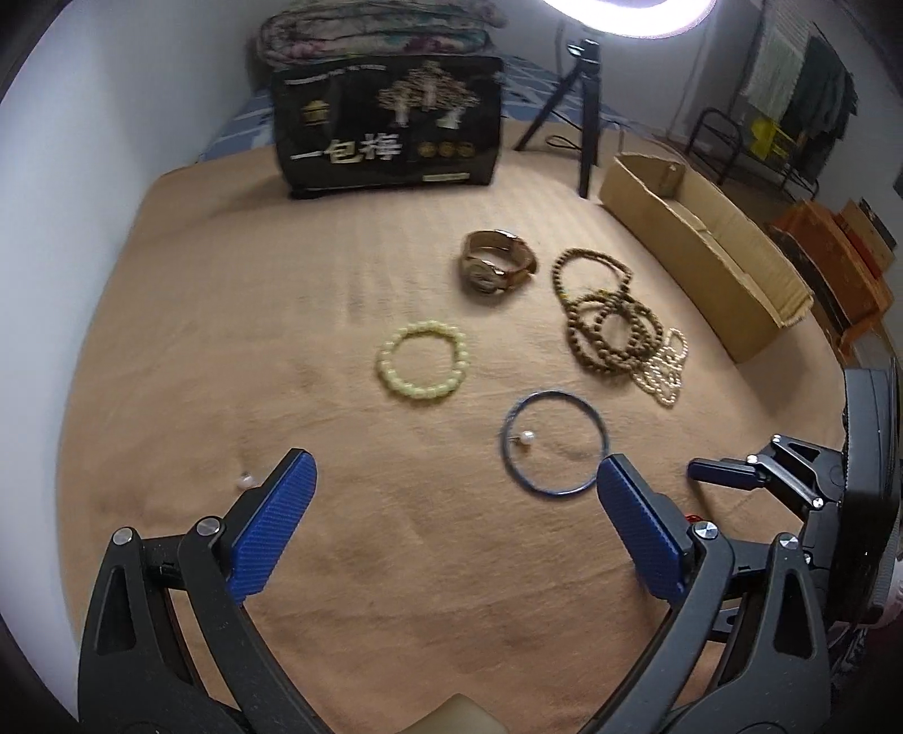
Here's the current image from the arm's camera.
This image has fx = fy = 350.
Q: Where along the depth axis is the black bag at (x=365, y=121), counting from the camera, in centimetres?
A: 28.2 cm
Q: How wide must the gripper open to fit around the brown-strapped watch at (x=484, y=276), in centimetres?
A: 6.2 cm
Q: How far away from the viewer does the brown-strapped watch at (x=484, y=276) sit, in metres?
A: 0.262 m
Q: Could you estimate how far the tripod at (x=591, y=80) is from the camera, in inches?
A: 11.3 in
